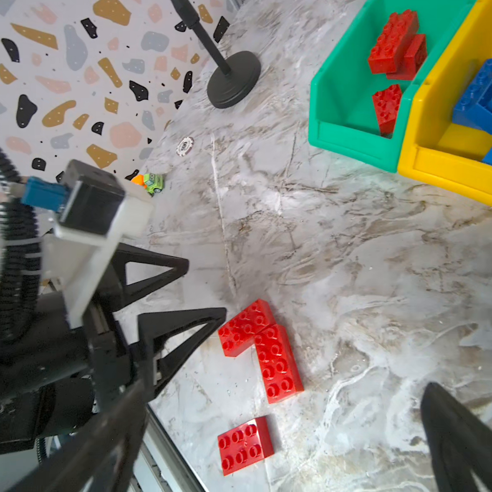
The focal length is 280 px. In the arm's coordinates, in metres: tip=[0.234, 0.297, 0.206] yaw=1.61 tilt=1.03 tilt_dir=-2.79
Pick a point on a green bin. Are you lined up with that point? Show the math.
Green bin: at (344, 127)
Spot straight below the gripper: (385, 400)
Error right in the picture ≈ 0.006 m (measured parallel to the ground, though from here the point appears left of the landing spot)
Error up in the picture ≈ 0.251 m
Picture right, in the arm's axes = (cos(yaw), sin(yaw)) = (cos(1.61), sin(1.61)) = (-0.039, 0.999)
Picture up, in the arm's axes = (-sin(yaw), cos(yaw)) = (-0.999, -0.039)
Move = error right × picture right + error up × picture up = 0.006 × (-0.039, 0.999) + 0.251 × (-0.999, -0.039) = (-0.251, -0.004) m
Target = tip + move = (0.234, 0.297) + (-0.251, -0.004) = (-0.017, 0.293) m
Length of the move = √((-0.251)² + (-0.004)²) = 0.251 m
Lined up (within 0.02 m)? 0.251 ≥ 0.02, so no
